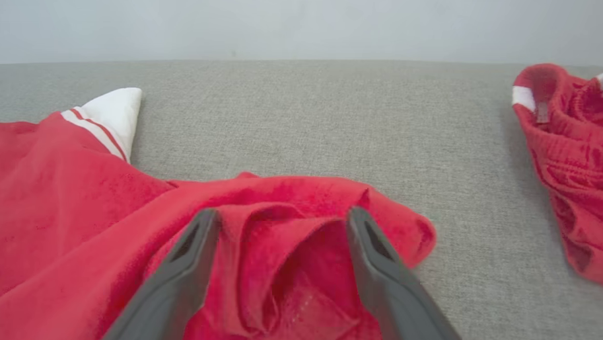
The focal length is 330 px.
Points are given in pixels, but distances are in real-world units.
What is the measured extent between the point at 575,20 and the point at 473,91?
268mm

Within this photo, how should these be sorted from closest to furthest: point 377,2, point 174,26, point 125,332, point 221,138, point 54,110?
point 125,332 < point 221,138 < point 54,110 < point 377,2 < point 174,26

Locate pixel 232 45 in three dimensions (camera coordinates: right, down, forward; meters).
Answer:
(-0.107, -0.191, 0.500)

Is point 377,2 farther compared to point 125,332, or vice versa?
point 377,2

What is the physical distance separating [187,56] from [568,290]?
1.791ft

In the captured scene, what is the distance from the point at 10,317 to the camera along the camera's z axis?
120mm

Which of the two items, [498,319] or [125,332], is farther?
[498,319]

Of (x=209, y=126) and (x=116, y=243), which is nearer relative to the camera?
(x=116, y=243)

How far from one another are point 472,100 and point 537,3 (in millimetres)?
254

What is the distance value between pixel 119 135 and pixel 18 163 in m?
0.08

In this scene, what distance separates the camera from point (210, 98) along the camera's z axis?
261 millimetres

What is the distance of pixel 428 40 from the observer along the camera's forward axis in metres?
0.44

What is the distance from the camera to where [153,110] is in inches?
9.96

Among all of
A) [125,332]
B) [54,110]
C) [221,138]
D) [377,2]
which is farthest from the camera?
[377,2]

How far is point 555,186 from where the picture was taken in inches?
6.25

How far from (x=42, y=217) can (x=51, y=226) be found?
11 mm

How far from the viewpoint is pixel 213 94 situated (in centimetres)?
26.6

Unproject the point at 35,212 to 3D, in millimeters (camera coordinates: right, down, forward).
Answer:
(-161, 25, 186)

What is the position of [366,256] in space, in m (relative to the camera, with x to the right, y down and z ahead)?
(0.017, 0.022, 0.083)

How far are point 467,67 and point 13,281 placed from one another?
361 millimetres

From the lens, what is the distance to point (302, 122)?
0.24m

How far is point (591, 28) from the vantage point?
39.6 cm

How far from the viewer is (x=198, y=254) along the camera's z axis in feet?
0.27
